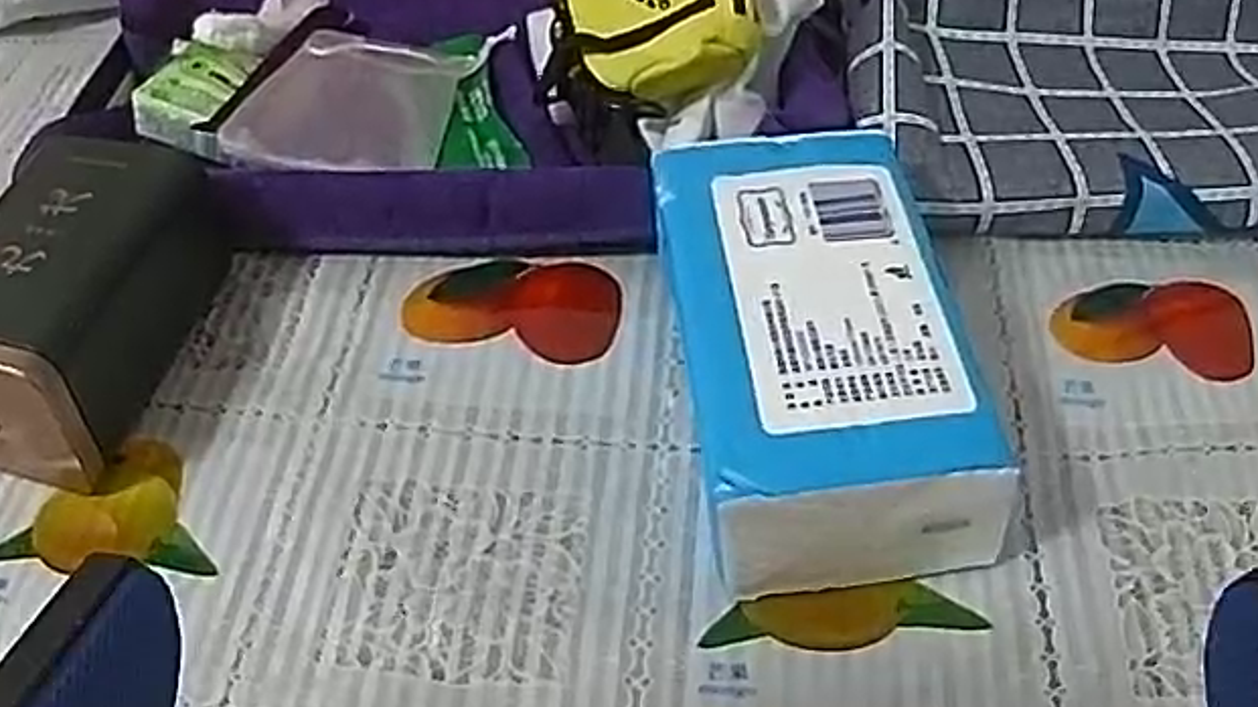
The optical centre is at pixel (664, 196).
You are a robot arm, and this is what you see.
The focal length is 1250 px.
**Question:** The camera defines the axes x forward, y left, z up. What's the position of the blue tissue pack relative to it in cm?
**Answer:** [35.8, -4.3, -5.5]

